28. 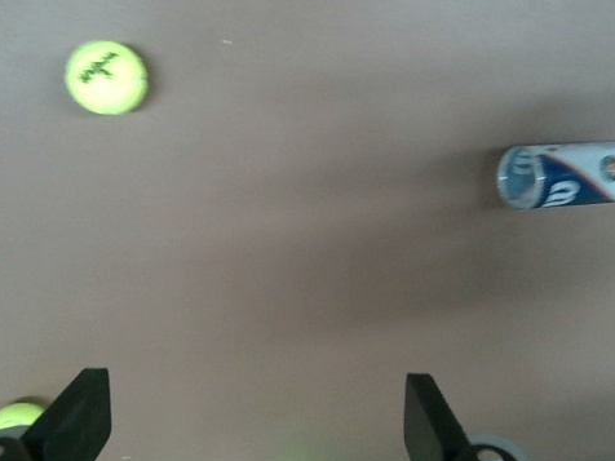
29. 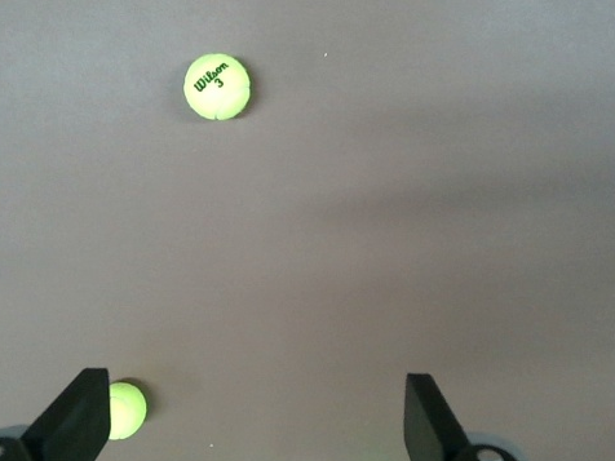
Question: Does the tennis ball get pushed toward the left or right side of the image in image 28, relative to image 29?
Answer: left

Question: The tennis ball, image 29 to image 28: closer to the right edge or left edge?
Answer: left edge

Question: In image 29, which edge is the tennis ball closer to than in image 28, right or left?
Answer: right

